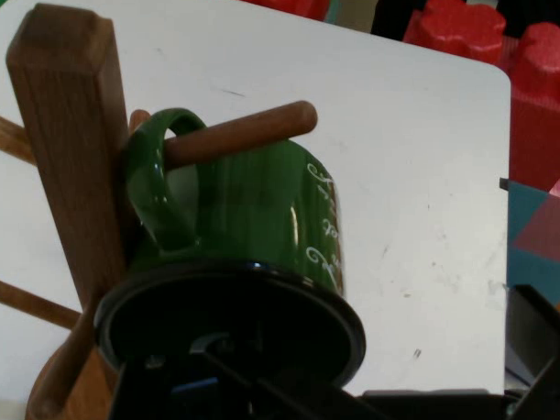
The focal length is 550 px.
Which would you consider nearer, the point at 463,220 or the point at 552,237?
the point at 463,220

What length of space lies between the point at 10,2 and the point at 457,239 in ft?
1.858

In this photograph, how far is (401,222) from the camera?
0.509 meters

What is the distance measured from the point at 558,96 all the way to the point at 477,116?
24.2 centimetres

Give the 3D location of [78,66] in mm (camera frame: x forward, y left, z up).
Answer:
(132, 47, 34)

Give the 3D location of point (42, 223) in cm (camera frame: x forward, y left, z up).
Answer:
(47.4, 20.1, -1.1)

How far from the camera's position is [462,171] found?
555 millimetres

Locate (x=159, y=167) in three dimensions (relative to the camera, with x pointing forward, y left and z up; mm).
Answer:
(157, 34, 12)

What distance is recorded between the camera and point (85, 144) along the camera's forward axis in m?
0.149

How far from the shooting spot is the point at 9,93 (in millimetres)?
564

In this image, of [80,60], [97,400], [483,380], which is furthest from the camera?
[483,380]

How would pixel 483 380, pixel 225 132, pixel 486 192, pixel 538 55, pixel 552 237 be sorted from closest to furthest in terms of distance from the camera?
1. pixel 225 132
2. pixel 483 380
3. pixel 486 192
4. pixel 538 55
5. pixel 552 237

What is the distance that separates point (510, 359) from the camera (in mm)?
1048

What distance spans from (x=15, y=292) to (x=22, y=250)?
8.88 inches

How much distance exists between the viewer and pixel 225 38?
65.0cm

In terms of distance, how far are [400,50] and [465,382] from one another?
1.318ft

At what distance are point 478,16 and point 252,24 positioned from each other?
1.144ft

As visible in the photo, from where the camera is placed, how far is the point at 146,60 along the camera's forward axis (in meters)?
0.613

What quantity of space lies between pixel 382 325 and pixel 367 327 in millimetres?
12

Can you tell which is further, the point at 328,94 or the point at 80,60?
the point at 328,94

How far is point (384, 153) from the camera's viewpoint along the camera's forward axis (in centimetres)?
56.1

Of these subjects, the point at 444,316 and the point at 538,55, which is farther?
the point at 538,55

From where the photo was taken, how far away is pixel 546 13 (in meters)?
0.883
